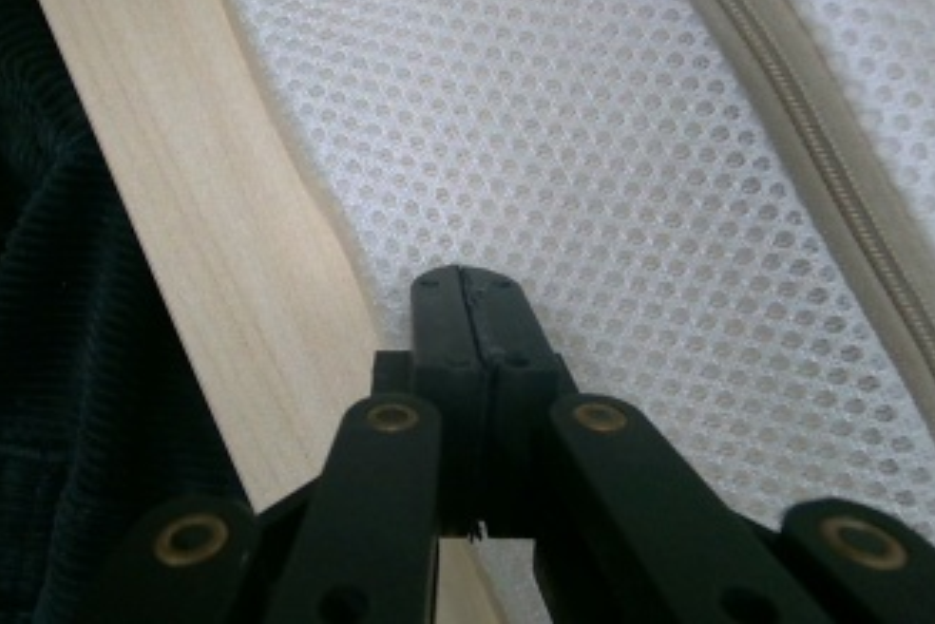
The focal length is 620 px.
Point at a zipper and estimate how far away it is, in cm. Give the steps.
Pixel: (805, 155)
Endpoints: (834, 255), (909, 214)
Size in pixels = √((909 - 834)² + (255 - 214)²) = 85 px
True size ≈ 1.4 cm
Depth = focal length · true size / size in pixels = 620 · 1.4 / 85 = 10.2 cm
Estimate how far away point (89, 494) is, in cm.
13.2
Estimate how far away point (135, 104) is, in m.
0.124
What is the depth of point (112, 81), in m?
0.125
